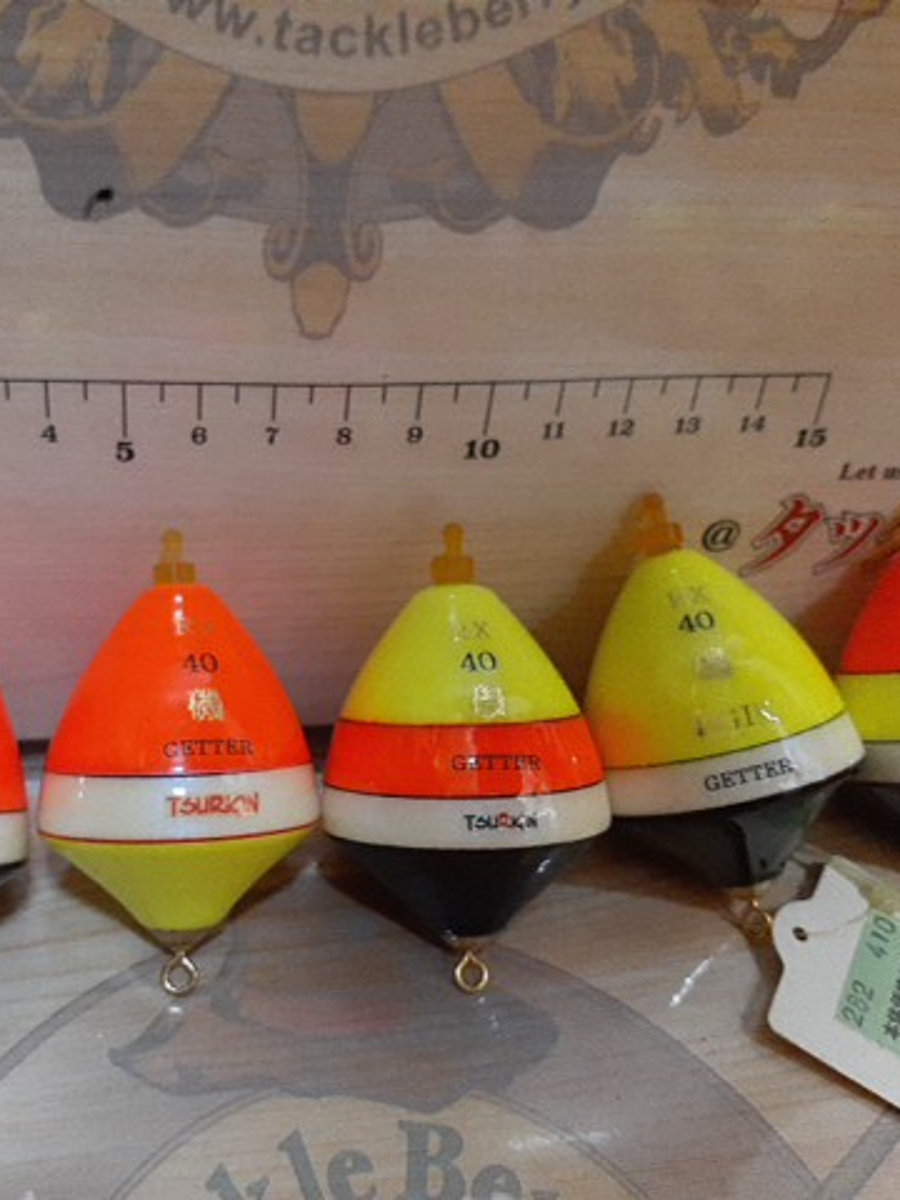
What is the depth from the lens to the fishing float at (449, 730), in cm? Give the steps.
Edge pixels: (449, 526), (478, 993)
True span parallel to the image plane: about 6.5 cm
Span in pixels = sqrt((478 - 449)^2 + (993 - 526)^2) = 468 px
Focal length: about 1250 px
Distance from the camera = focal length * true span / span in pixels = 1250 * 6.5 / 468 = 17.4 cm
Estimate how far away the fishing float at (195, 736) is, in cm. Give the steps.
Edge pixels: (166, 532), (180, 996)
True span parallel to the image plane: about 6.6 cm
Span in pixels = sqrt((180 - 166)^2 + (996 - 532)^2) = 464 px
Distance from the camera = focal length * true span / span in pixels = 1250 * 6.6 / 464 = 17.8 cm
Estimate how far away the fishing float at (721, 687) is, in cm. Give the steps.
Edge pixels: (648, 495), (765, 933)
True span parallel to the image plane: about 6.6 cm
Span in pixels = sqrt((765 - 648)^2 + (933 - 495)^2) = 453 px
Distance from the camera = focal length * true span / span in pixels = 1250 * 6.6 / 453 = 18.2 cm
